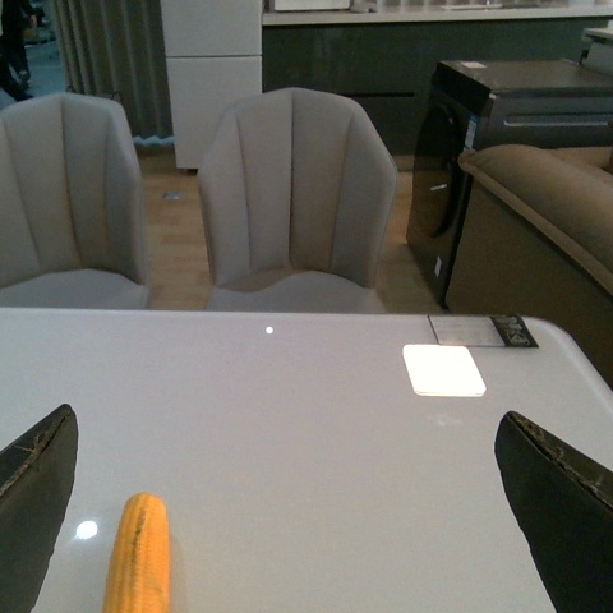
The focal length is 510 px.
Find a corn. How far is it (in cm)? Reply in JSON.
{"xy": [137, 588], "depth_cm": 35.8}
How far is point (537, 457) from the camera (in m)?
0.09
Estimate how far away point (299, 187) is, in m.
1.28
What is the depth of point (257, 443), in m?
0.56
